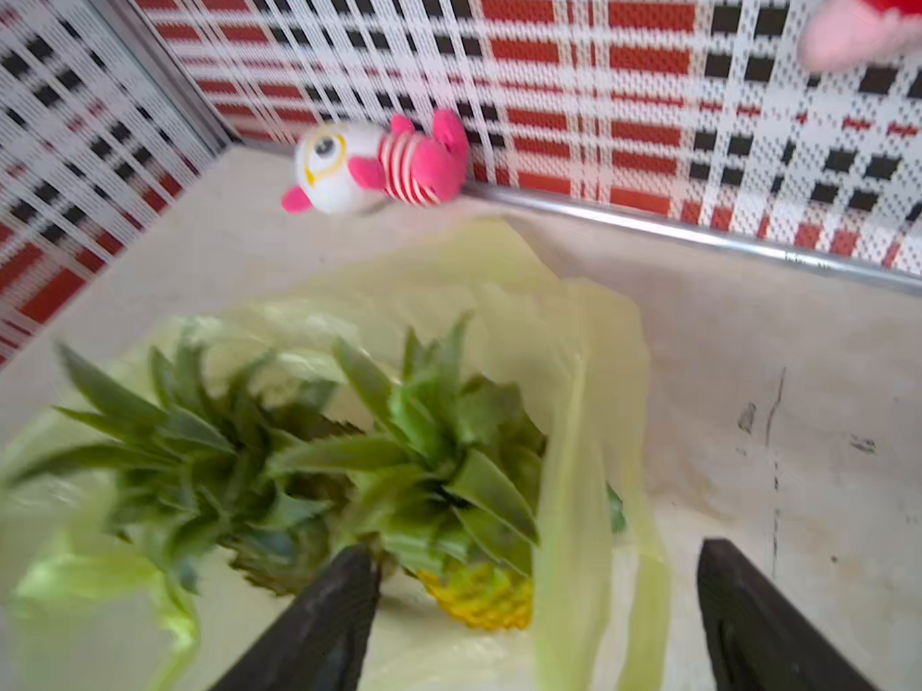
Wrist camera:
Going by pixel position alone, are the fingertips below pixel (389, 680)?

No.

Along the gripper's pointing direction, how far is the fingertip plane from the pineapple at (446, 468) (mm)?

Close to 67 millimeters.

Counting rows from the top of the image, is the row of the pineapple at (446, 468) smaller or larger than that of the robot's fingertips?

The row number is smaller for the pineapple at (446, 468).

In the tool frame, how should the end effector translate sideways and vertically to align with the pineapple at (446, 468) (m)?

It's 0.032 meters to the left and 0.032 meters down in the gripper's frame.

